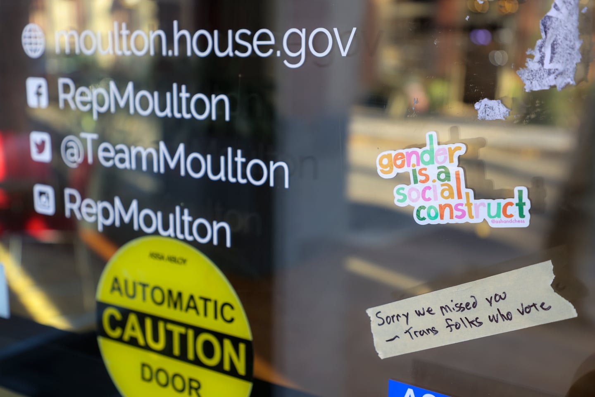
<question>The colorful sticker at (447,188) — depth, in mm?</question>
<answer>Maybe 563mm.</answer>
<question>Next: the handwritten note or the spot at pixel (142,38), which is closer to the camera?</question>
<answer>The handwritten note is the nearer one.</answer>
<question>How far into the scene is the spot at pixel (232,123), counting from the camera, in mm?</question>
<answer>Approximately 634mm.</answer>
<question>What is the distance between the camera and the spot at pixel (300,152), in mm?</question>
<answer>Looks like 611mm.</answer>
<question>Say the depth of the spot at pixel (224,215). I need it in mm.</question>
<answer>Maybe 654mm.</answer>
